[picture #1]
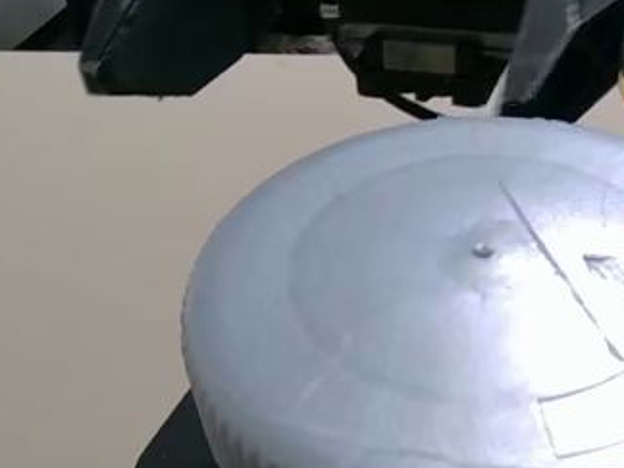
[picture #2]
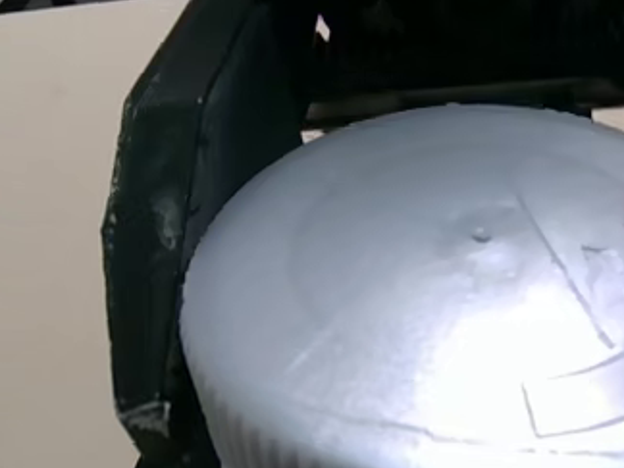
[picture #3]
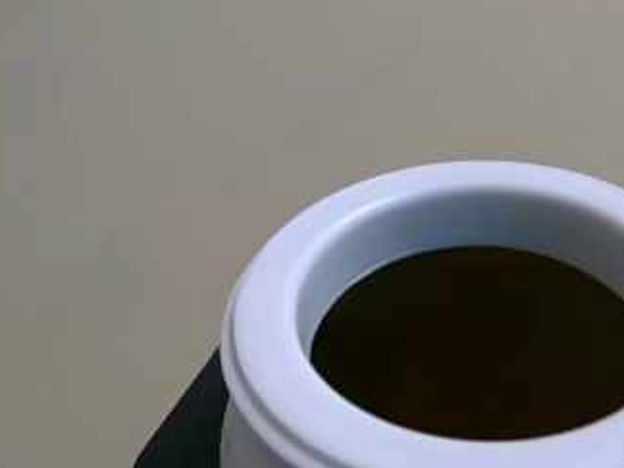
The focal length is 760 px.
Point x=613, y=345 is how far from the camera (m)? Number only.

0.086

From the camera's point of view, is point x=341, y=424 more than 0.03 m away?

Yes

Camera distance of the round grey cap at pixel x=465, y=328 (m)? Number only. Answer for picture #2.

0.067

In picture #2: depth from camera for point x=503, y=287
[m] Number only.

0.070

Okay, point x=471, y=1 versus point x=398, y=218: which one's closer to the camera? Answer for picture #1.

point x=398, y=218

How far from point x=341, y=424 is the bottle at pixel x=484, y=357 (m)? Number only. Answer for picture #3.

0.036

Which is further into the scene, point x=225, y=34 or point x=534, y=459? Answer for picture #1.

point x=225, y=34

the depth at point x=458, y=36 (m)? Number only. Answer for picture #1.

0.193

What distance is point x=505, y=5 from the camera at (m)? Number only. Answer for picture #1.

0.188

